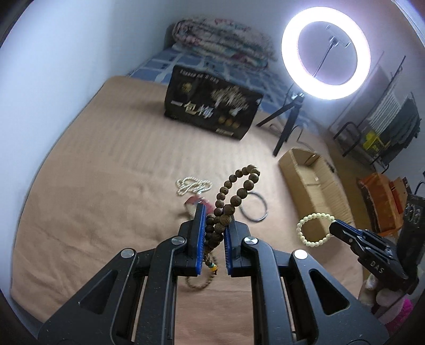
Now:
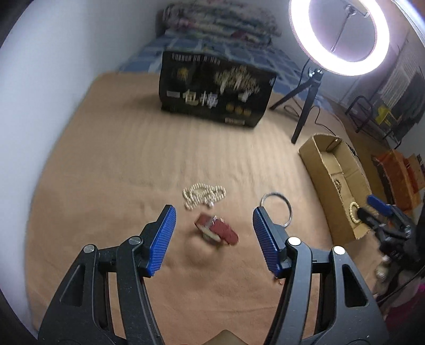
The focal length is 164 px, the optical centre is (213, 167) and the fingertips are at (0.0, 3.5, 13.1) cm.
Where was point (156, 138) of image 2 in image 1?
[158, 137]
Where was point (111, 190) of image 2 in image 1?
[115, 172]
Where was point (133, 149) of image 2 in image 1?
[137, 143]
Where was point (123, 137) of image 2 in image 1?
[129, 132]
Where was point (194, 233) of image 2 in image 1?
[182, 215]
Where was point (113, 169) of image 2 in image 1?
[118, 156]
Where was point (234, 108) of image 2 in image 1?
[225, 120]
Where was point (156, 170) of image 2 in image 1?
[155, 162]
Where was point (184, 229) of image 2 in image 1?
[174, 210]
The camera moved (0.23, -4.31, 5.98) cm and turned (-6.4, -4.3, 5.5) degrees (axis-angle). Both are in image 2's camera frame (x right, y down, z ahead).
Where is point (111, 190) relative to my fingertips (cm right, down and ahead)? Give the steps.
Match in image 1: (115, 172)
Lens distortion: noticeable, but triangulation still works here
With the camera's turn undone = (115, 172) rotated by (6.4, 4.3, -5.5) degrees = (131, 162)
Shift in y = 162 - 190 = -28 px
Pixels from centre = 162 - 167 = -5 px
Depth = (focal length * move down - pixels from centre * move ahead) / shift = (164 * (-4.31) - (-5) * 5.98) / (-28) = (-706.84 - (-29.9)) / (-28) = -676.94 / (-28) = 24.2 cm
Right of the camera: about -17.7 cm
Down from the camera: about 4.0 cm
Offset = (right, down, depth) - fingertips = (-17.7, 4.0, 24.2) - (0.0, 3.5, 13.1) = (-17.7, 0.5, 11.1) cm
Between the fingers? no
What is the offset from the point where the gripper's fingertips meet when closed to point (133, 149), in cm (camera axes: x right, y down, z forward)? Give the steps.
Match in image 1: (137, 143)
Lens distortion: small
With the camera's turn undone = (137, 143) rotated by (6.4, 4.3, -5.5) degrees = (147, 132)
Shift in y = 132 - 149 = -17 px
Pixels from centre = 132 - 167 = -35 px
Depth = (focal length * move down - pixels from centre * move ahead) / shift = (164 * (-4.31) - (-35) * 5.98) / (-17) = (-706.84 - (-209.3)) / (-17) = -497.54 / (-17) = 29.3 cm
Right of the camera: about -15.6 cm
Down from the camera: about -3.5 cm
Offset = (right, down, depth) - fingertips = (-15.6, -3.5, 29.3) - (0.0, 3.5, 13.1) = (-15.6, -7.0, 16.2) cm
Between the fingers? no
